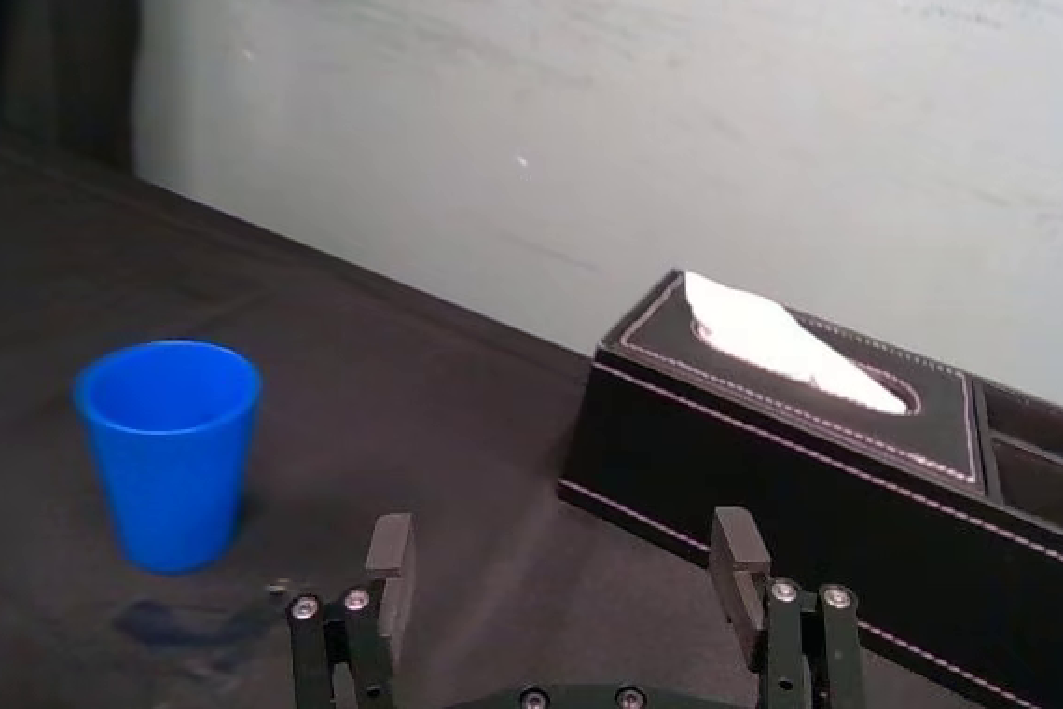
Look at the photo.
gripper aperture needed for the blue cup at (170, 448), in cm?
It measures about 6.0 cm.

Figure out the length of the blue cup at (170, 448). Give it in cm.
Roughly 9.6 cm.

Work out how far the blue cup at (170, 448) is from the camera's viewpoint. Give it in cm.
Its depth is about 26.3 cm.

